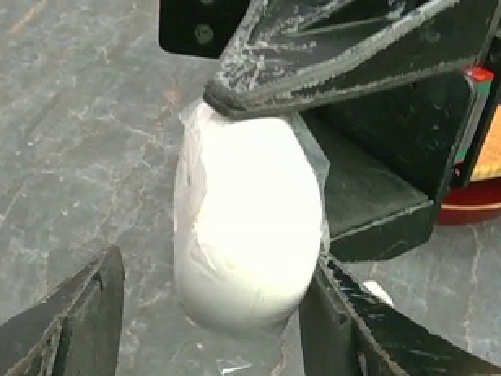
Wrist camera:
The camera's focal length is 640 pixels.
Does the white charging case at 246,215 stretch wider than 2 inches? Answer: no
